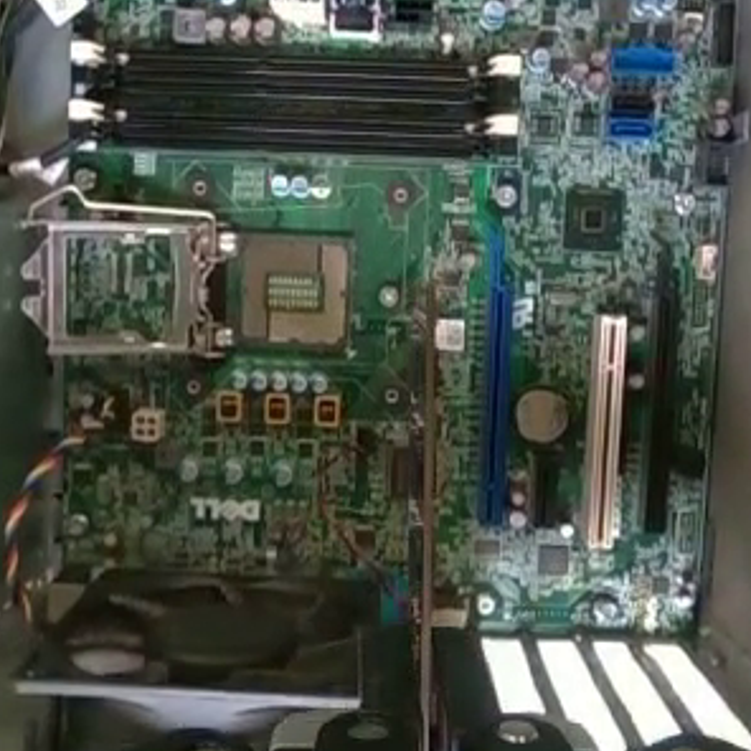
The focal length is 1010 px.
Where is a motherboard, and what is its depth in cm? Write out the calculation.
Location: (384, 262)
Opposite edges: (47, 272), (715, 312)
Apparent size = √((715 - 47)² + (312 - 272)²) = 669 px
Real size ≈ 24.4 cm
Depth = focal length × real size / apparent size = 1010 × 24.4 / 669 = 36.8 cm
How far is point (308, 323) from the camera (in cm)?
37.4
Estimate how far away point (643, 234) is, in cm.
37.0
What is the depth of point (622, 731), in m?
0.307
